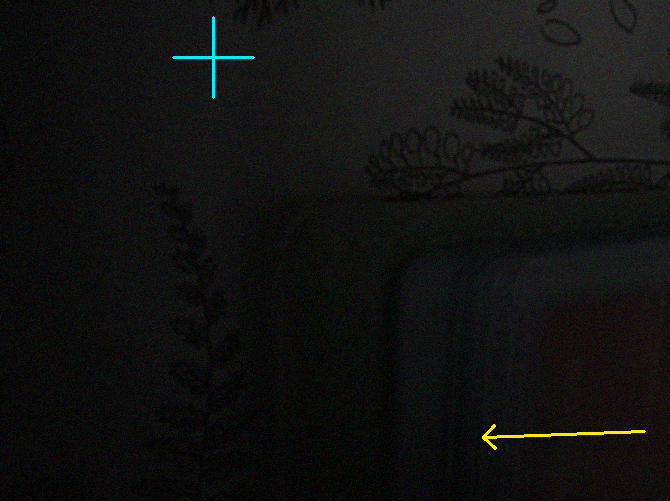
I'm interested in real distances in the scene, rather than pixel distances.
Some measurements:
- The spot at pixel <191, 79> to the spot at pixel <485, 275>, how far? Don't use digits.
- three centimetres
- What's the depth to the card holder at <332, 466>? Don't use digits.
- nine centimetres
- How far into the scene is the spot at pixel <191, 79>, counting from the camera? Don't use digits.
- eight centimetres
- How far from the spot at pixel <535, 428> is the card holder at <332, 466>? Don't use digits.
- two centimetres
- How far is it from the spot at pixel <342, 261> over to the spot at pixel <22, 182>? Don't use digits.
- three centimetres
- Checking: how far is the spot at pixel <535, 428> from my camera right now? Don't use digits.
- nine centimetres
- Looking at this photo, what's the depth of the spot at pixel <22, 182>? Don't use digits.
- eight centimetres
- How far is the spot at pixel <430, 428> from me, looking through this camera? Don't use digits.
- nine centimetres
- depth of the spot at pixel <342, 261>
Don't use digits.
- nine centimetres
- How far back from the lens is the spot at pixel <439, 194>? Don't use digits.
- ten centimetres
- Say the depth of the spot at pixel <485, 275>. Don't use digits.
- nine centimetres
